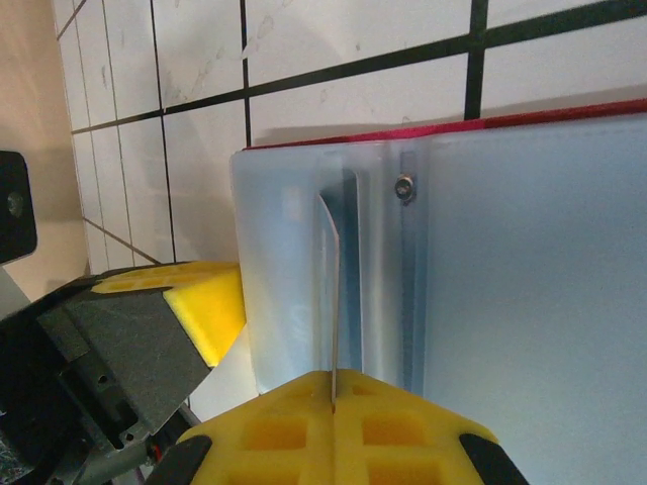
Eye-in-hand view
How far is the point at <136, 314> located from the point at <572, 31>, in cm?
14.5

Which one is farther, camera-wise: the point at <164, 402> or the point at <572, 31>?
point at <164, 402>

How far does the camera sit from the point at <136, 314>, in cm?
14.0

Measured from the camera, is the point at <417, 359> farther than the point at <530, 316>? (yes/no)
Yes.

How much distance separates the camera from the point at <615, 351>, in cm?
6.6

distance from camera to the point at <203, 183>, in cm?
20.4

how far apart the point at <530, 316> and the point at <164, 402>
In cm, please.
13.0

